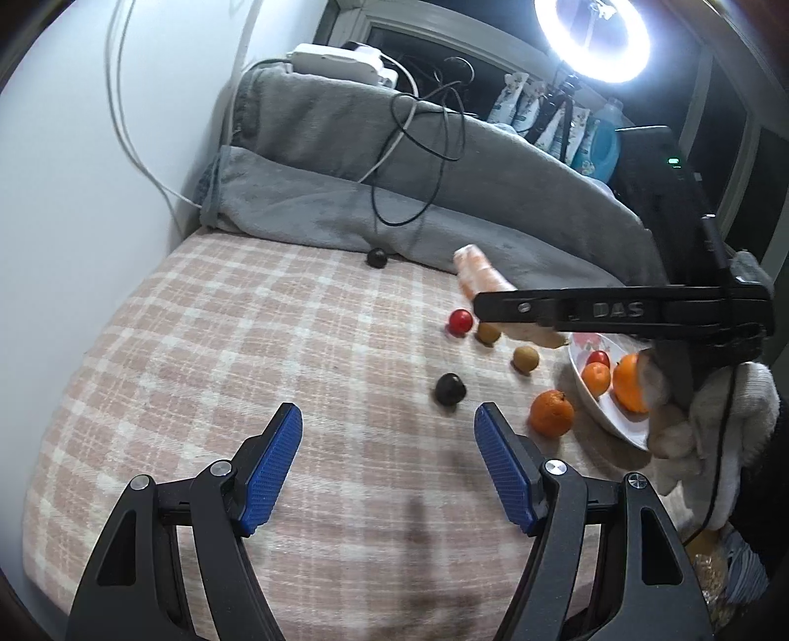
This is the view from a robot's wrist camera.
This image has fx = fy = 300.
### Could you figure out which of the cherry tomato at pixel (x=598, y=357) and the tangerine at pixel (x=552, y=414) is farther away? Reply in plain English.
Given the cherry tomato at pixel (x=598, y=357) and the tangerine at pixel (x=552, y=414), the farther one from the lens is the cherry tomato.

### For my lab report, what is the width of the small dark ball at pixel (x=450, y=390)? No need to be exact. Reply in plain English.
The true width of the small dark ball at pixel (x=450, y=390) is 2 centimeters.

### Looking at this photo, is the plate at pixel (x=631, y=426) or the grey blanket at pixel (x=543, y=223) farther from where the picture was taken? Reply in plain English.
Looking at the plate at pixel (x=631, y=426) and the grey blanket at pixel (x=543, y=223), the one further back is the grey blanket.

